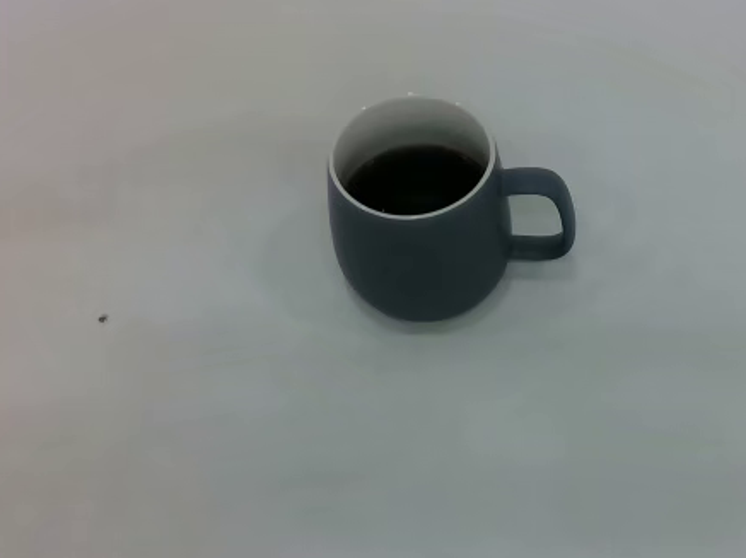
the cup width, estimated - 10.1cm
the cup at <425, 244> / the coffee at <412, 178> distance - 7.2cm
